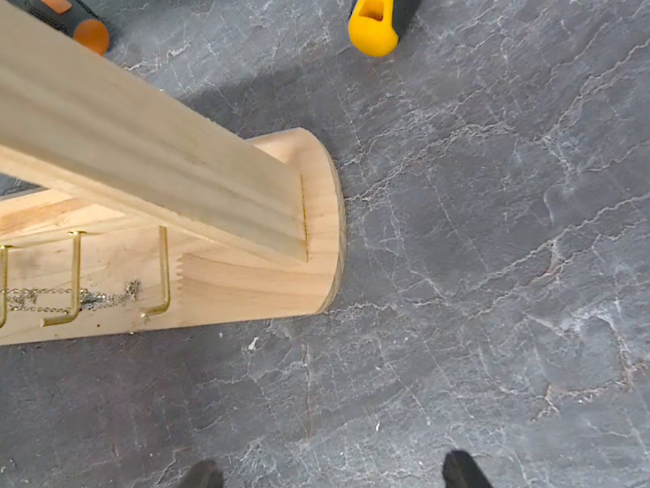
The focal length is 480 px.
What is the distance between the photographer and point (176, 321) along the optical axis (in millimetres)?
261

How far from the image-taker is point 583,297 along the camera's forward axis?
0.665ft

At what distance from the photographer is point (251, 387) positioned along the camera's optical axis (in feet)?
0.819

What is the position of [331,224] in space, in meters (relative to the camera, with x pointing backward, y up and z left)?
(-0.236, 0.010, -0.003)

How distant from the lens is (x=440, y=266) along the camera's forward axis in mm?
225

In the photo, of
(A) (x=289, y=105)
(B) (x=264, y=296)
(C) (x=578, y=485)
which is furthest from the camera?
(A) (x=289, y=105)

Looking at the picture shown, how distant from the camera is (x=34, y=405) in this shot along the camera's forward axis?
296 mm

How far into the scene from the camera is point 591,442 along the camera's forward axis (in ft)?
0.642

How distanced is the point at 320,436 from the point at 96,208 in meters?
0.141

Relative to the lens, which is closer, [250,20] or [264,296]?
[264,296]

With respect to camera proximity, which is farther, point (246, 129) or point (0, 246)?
point (246, 129)

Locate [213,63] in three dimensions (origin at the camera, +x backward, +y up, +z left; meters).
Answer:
(-0.285, 0.102, 0.067)

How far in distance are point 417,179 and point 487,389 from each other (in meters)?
0.096

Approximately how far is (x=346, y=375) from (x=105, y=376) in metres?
0.147

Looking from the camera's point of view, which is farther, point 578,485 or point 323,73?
point 323,73

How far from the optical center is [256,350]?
251 mm

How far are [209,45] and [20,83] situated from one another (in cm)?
19.9

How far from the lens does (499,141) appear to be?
8.77 inches

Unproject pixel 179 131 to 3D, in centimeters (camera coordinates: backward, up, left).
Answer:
(-15.4, 3.4, 4.7)

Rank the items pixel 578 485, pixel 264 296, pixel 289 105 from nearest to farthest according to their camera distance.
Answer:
pixel 578 485, pixel 264 296, pixel 289 105

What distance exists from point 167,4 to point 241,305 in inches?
7.53

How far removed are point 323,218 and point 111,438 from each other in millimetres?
171

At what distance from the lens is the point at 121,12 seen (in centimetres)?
31.4
